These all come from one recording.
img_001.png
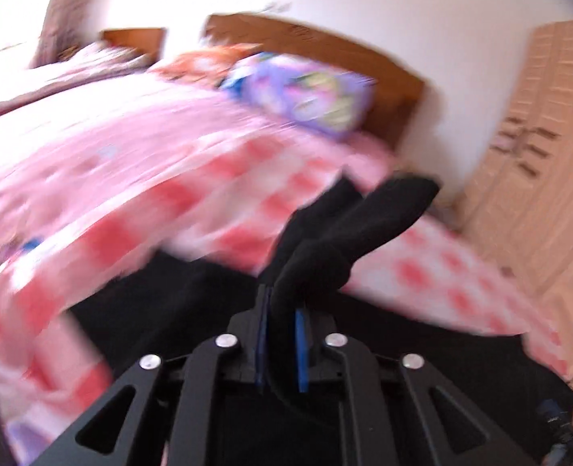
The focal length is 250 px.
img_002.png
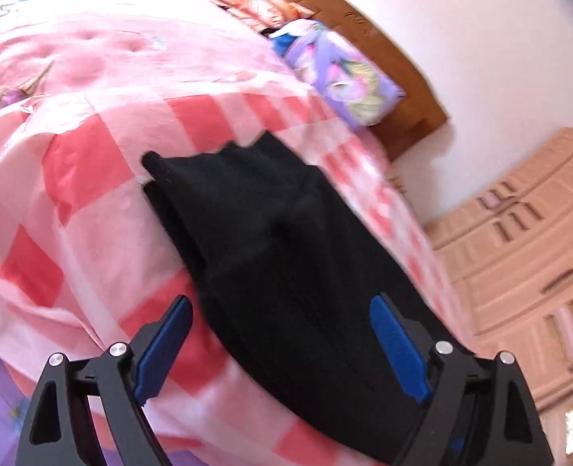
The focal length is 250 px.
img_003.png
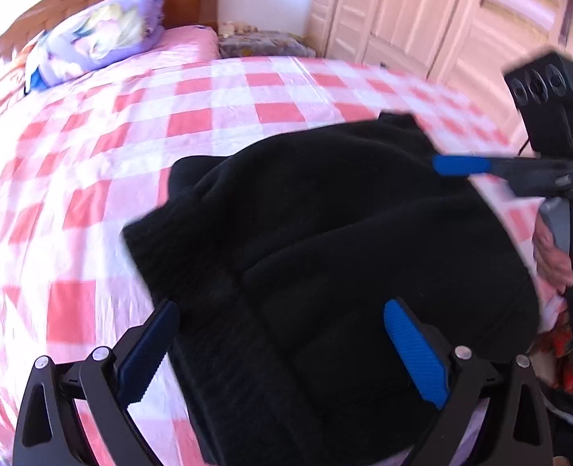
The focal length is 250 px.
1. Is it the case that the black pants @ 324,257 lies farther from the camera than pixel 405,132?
no
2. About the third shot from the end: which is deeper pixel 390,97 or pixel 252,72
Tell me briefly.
It's pixel 390,97.
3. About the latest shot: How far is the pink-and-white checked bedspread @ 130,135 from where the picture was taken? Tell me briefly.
Its depth is about 10.0 in.
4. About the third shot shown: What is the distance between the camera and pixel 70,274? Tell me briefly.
About 6.2 in from the camera.
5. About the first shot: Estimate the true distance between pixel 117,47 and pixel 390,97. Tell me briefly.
Roughly 115.4 in.
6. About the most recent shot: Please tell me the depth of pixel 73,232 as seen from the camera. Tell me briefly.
7.0 in.
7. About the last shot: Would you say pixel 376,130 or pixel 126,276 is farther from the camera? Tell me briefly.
Pixel 376,130, it's more distant.
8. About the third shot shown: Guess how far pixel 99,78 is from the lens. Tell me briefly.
It's roughly 23.5 in from the lens.
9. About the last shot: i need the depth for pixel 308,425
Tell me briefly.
It's about 3.5 in away.
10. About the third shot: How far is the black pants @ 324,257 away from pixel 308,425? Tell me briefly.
My estimate is 3.4 in.
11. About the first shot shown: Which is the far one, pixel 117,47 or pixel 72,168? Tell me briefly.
Pixel 117,47.
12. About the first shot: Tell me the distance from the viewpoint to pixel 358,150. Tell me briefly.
45.3 in from the camera.
